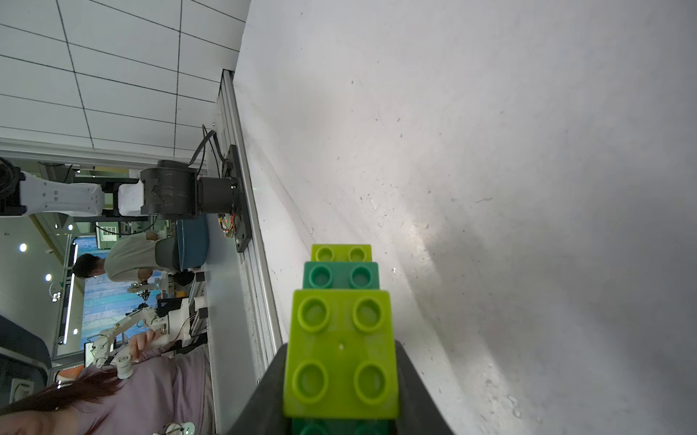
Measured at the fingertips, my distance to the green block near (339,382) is 24 mm.
